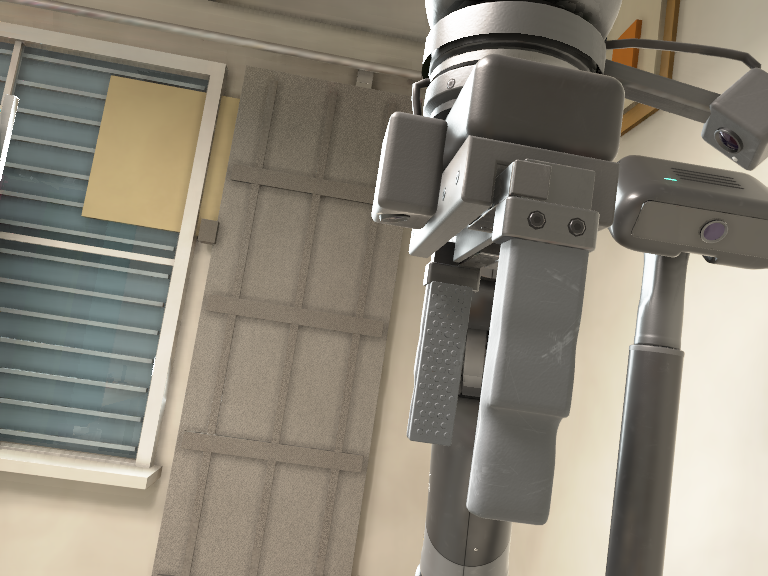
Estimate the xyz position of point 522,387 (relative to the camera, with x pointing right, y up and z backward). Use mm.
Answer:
(36, -26, -152)

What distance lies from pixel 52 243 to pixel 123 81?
652mm

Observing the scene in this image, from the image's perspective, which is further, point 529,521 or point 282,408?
point 282,408

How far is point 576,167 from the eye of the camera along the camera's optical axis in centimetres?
17.4

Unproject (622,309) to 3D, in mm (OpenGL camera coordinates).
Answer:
(469, -42, -1166)

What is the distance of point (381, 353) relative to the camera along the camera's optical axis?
214.5 centimetres

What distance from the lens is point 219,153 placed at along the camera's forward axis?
7.262 feet

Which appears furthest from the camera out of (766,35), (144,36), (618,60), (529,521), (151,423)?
(144,36)

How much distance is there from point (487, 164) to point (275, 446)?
2026mm

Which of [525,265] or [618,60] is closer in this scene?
[525,265]

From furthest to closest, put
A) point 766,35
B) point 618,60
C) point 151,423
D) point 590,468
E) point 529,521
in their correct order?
1. point 151,423
2. point 618,60
3. point 590,468
4. point 766,35
5. point 529,521

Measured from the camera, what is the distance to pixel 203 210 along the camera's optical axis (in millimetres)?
2188

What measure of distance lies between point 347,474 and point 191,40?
173.2 cm

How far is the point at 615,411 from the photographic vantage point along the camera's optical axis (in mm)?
1129

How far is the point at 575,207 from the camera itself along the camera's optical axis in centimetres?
15.7

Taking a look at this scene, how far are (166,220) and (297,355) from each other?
0.693 meters

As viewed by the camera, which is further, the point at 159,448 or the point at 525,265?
the point at 159,448

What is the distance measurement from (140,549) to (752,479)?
200.0 cm

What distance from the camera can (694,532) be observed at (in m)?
0.849

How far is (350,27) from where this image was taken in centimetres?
233.9

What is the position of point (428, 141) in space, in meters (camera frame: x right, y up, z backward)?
(0.016, 0.052, -0.212)

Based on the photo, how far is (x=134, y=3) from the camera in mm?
2271

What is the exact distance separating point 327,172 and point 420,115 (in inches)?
78.98
